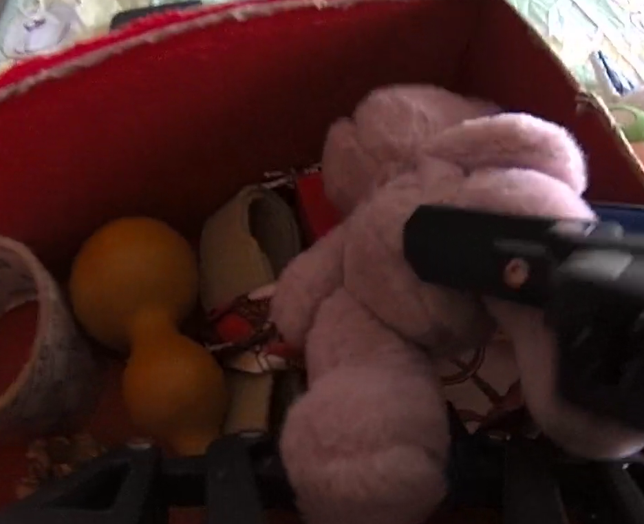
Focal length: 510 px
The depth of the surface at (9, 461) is 195 millimeters.
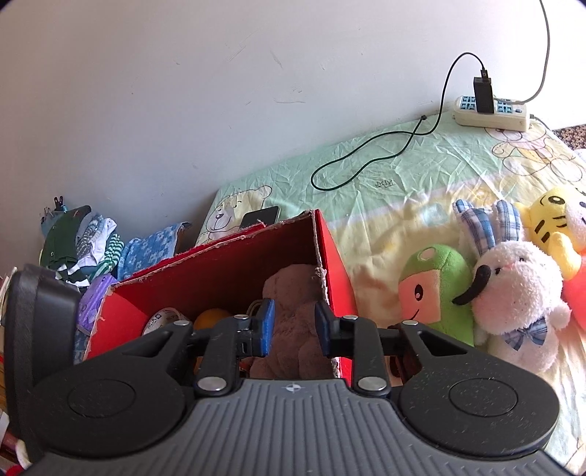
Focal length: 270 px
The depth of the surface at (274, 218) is 461 millimeters.
